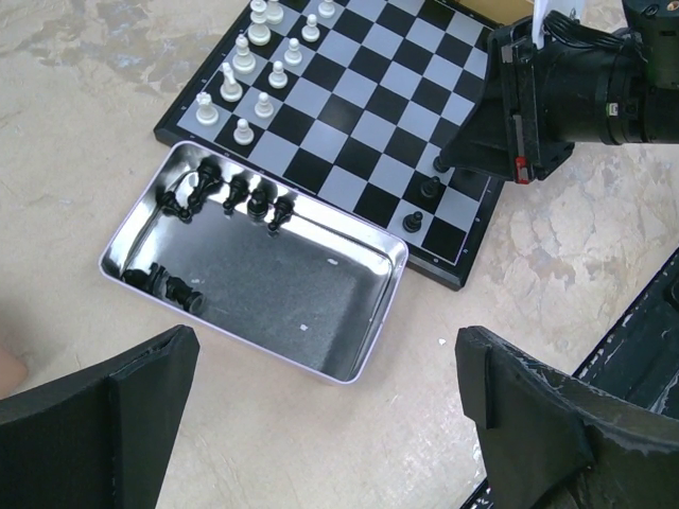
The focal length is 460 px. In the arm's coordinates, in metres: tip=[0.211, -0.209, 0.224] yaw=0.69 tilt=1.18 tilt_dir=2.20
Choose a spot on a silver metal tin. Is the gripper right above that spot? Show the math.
Silver metal tin: at (297, 286)
Spot straight below the gripper: (299, 384)
Error right in the image: about -0.005 m
Error up in the image: about 0.076 m
Image right, in the arm's axes = (cos(yaw), sin(yaw)) = (cos(0.69), sin(0.69)) = (0.771, 0.637)
Image up, in the arm's axes = (-sin(yaw), cos(yaw)) = (-0.637, 0.771)
Move = error right * image right + error up * image up = -0.005 * (0.771, 0.637) + 0.076 * (-0.637, 0.771) = (-0.052, 0.055) m
Goal = tip + move = (0.211, -0.209) + (-0.052, 0.055) = (0.159, -0.154) m
Length of the move = sqrt((-0.052)^2 + 0.055^2) = 0.076 m
Lined up (within 0.02 m)? 0.076 >= 0.02, so no
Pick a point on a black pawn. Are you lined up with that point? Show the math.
Black pawn: at (413, 220)
Spot straight below the gripper: (299, 384)
Error right in the image: about 0.084 m
Error up in the image: about 0.128 m
Image right, in the arm's axes = (cos(yaw), sin(yaw)) = (cos(0.69), sin(0.69)) = (0.771, 0.637)
Image up, in the arm's axes = (-sin(yaw), cos(yaw)) = (-0.637, 0.771)
Move = error right * image right + error up * image up = 0.084 * (0.771, 0.637) + 0.128 * (-0.637, 0.771) = (-0.017, 0.152) m
Goal = tip + move = (0.211, -0.209) + (-0.017, 0.152) = (0.194, -0.057) m
Length of the move = sqrt((-0.017)^2 + 0.152^2) = 0.153 m
Lined up (within 0.02 m)? 0.153 >= 0.02, so no
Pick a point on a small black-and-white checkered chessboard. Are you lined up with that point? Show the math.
Small black-and-white checkered chessboard: at (376, 101)
Spot straight below the gripper: (299, 384)
Error right in the image: about 0.056 m
Error up in the image: about 0.245 m
Image right, in the arm's axes = (cos(yaw), sin(yaw)) = (cos(0.69), sin(0.69)) = (0.771, 0.637)
Image up, in the arm's axes = (-sin(yaw), cos(yaw)) = (-0.637, 0.771)
Move = error right * image right + error up * image up = 0.056 * (0.771, 0.637) + 0.245 * (-0.637, 0.771) = (-0.113, 0.225) m
Goal = tip + move = (0.211, -0.209) + (-0.113, 0.225) = (0.098, 0.016) m
Length of the move = sqrt((-0.113)^2 + 0.225^2) = 0.252 m
Lined up (within 0.02 m)? 0.252 >= 0.02, so no
